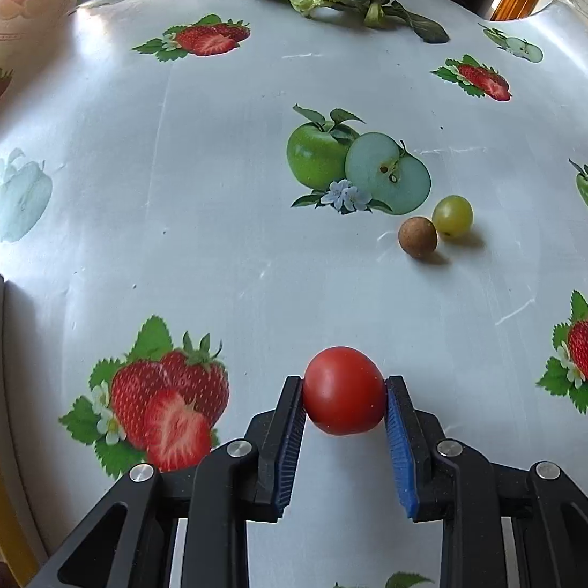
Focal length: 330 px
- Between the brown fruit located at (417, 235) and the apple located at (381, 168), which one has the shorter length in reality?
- The brown fruit
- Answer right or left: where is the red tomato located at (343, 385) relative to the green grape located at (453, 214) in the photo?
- Left
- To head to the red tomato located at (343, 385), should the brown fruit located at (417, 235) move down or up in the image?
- Down
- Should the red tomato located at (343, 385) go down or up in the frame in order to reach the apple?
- Up
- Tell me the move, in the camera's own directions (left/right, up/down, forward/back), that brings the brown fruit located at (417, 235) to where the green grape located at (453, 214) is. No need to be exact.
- Right 1 inch; up 1 inch; forward 0 inches
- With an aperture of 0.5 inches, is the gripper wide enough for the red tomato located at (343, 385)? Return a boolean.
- False
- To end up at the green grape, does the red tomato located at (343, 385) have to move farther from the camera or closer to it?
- Farther
